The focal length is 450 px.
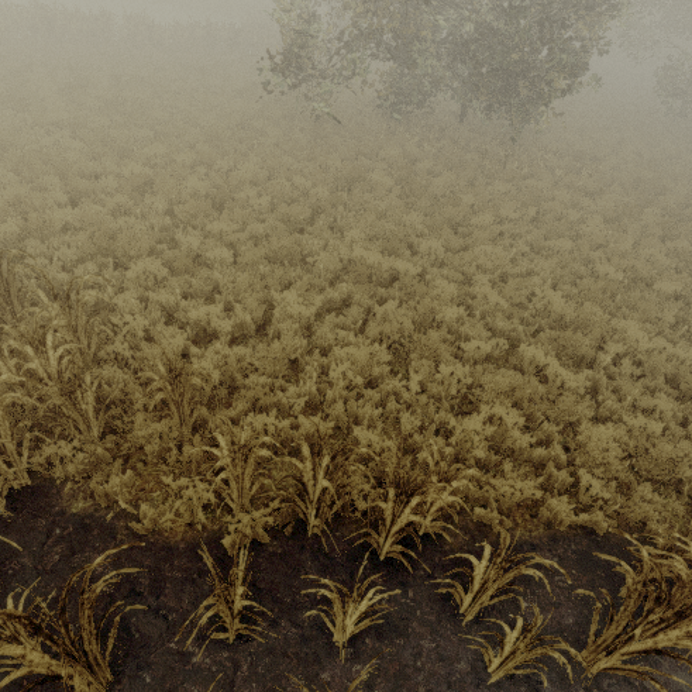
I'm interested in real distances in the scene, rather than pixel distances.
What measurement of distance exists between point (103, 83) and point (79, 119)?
15.5 ft

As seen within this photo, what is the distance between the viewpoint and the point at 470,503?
222 inches

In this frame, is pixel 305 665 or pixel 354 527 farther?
pixel 354 527

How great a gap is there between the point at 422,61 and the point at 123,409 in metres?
15.4

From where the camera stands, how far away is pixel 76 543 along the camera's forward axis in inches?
189

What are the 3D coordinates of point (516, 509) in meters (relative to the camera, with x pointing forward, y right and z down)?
(5.64, 2.14, 2.04)

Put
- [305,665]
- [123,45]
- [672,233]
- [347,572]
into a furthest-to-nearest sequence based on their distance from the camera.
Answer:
[123,45]
[672,233]
[347,572]
[305,665]

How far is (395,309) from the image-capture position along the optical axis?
8.33 metres

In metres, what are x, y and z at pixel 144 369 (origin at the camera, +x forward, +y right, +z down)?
(6.05, -2.64, 0.30)

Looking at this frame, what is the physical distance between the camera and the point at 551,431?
6400 mm

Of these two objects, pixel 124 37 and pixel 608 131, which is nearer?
pixel 608 131

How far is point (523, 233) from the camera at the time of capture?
11.6 m

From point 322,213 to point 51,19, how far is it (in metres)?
24.4

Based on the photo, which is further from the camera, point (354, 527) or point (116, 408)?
point (116, 408)

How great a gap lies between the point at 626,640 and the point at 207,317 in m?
6.54

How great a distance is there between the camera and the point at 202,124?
15739 millimetres

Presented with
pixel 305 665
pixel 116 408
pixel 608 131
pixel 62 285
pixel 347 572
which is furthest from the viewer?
pixel 608 131

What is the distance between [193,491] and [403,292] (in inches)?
203

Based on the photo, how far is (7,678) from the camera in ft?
9.24

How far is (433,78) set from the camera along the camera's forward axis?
16473 millimetres

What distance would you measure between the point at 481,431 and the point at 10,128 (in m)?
15.2
